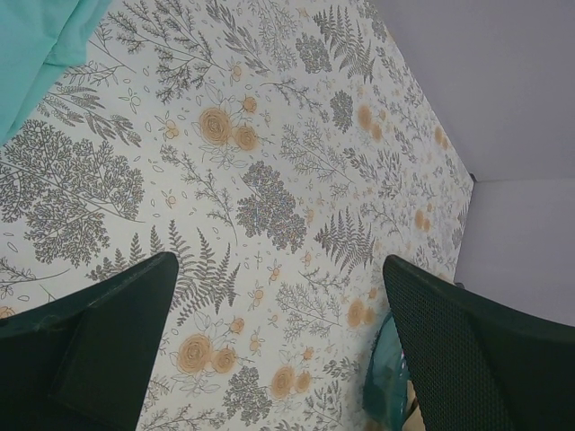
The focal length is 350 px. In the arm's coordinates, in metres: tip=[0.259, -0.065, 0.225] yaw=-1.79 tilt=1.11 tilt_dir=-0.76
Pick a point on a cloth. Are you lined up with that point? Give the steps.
Cloth: at (45, 33)
Spot straight below the gripper: (100, 240)
Error right in the image ≈ -0.045 m
Error up in the image ≈ 0.152 m
Image right, in the arm's axes = (cos(yaw), sin(yaw)) = (cos(-1.79), sin(-1.79)) = (-0.217, -0.976)
Image up, in the arm's axes = (-sin(yaw), cos(yaw)) = (0.976, -0.217)
Move = error right · image right + error up · image up = -0.045 · (-0.217, -0.976) + 0.152 · (0.976, -0.217) = (0.158, 0.011) m
Target = tip + move = (0.259, -0.065) + (0.158, 0.011) = (0.417, -0.054) m
Length of the move = √(0.158² + 0.011²) = 0.158 m
Lined up (within 0.02 m)? 0.158 ≥ 0.02, so no
